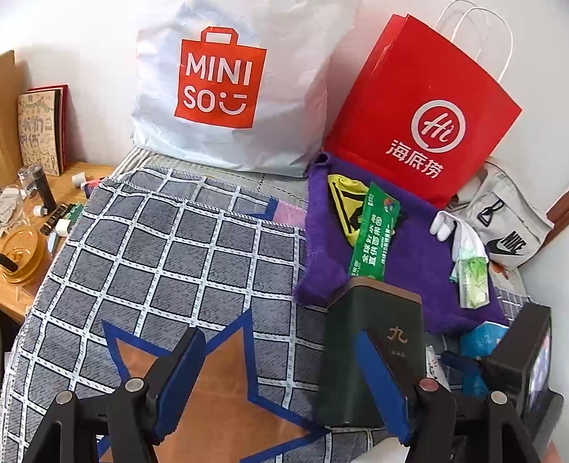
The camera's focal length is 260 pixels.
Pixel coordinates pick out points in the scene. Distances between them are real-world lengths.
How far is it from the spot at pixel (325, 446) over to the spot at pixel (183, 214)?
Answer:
0.260 meters.
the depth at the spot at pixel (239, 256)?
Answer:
0.255 meters.
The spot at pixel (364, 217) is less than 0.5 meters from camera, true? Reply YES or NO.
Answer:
YES.
